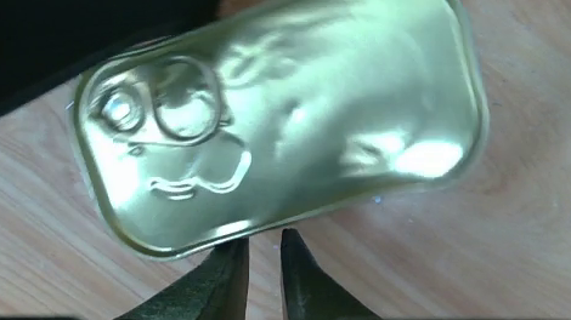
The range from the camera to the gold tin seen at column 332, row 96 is eleven centimetres.
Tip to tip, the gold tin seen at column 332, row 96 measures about ten centimetres.
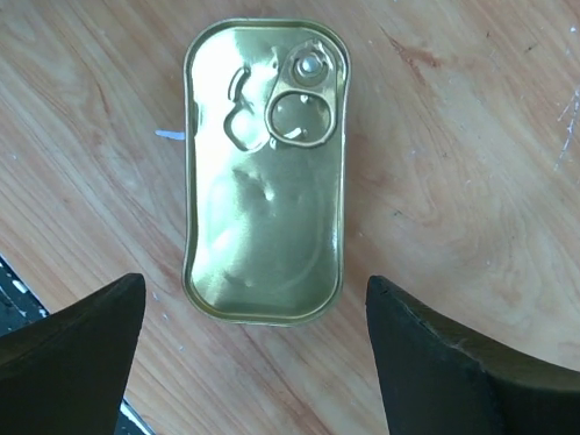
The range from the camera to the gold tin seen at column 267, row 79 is fifteen centimetres.
